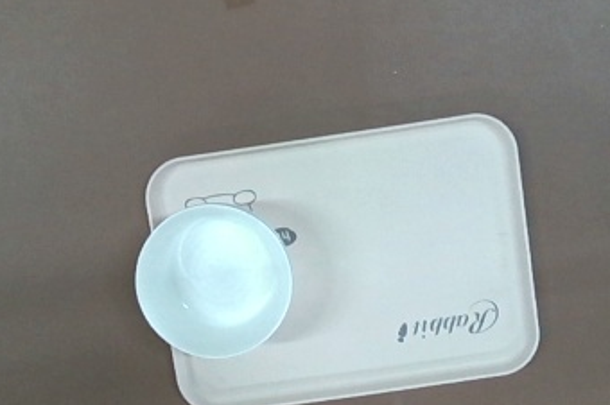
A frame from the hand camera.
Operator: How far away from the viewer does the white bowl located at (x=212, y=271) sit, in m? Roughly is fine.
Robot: Approximately 0.57 meters
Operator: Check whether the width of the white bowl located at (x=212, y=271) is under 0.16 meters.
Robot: Yes
